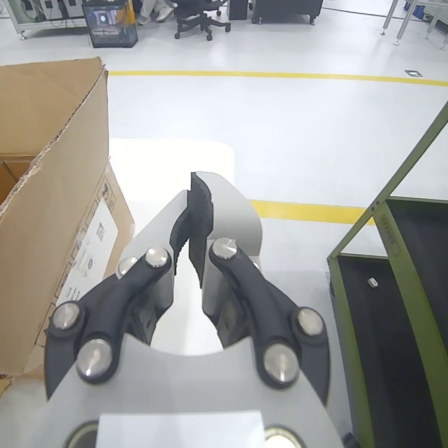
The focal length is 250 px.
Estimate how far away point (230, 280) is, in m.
0.082
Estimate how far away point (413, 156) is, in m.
0.519
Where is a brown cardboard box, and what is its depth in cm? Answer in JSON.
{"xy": [2, 173], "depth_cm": 35.1}
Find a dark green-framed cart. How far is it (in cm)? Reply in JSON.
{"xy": [437, 345], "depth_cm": 41.2}
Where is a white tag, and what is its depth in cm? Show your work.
Location: (213, 442)
Opposite edges: (96, 442), (264, 442)
Span in the image = 264 - 96 = 168 px
True span ~ 3.3 cm
Distance from the camera = focal length * true span / span in the image = 250 * 3.3 / 168 = 4.9 cm
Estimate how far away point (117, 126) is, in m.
1.718
